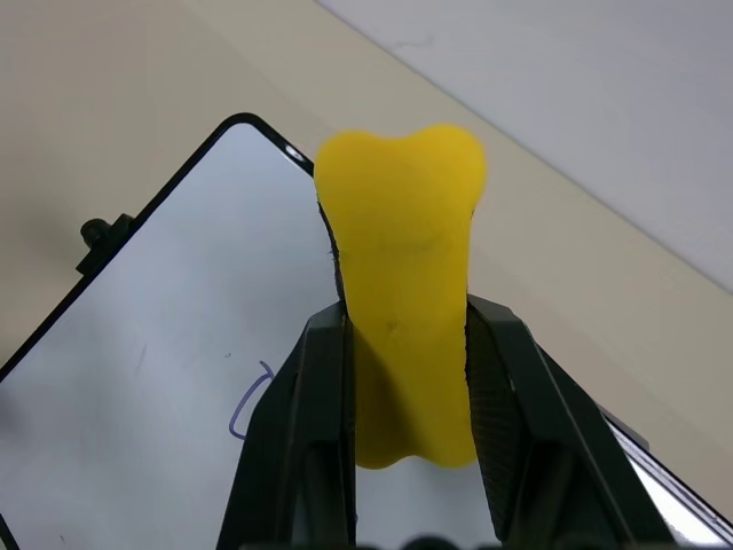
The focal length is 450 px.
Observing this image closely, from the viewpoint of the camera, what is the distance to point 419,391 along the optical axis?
8.9 cm

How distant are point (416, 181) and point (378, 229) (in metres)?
0.011

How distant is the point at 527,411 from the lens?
0.209 ft

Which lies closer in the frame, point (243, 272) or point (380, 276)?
point (380, 276)

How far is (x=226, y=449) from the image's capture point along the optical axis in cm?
16.6

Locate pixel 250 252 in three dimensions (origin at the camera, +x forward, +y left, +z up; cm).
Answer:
(17.5, 4.3, 0.9)

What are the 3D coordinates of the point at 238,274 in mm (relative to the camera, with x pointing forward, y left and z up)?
(175, 47, 0)

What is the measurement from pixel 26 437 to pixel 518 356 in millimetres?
206

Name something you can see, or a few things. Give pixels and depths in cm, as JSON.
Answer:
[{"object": "small yellow block eraser", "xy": [400, 311], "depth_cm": 8.4}]

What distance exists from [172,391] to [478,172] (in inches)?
5.74

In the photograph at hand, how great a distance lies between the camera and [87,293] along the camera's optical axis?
7.44 inches

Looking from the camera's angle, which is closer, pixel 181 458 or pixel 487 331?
pixel 487 331

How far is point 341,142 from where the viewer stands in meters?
0.082

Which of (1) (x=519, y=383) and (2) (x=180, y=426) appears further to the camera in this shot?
(2) (x=180, y=426)

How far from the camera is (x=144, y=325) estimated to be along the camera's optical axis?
18.1 centimetres

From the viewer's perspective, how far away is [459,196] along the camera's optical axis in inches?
3.17

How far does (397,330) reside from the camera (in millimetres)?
85
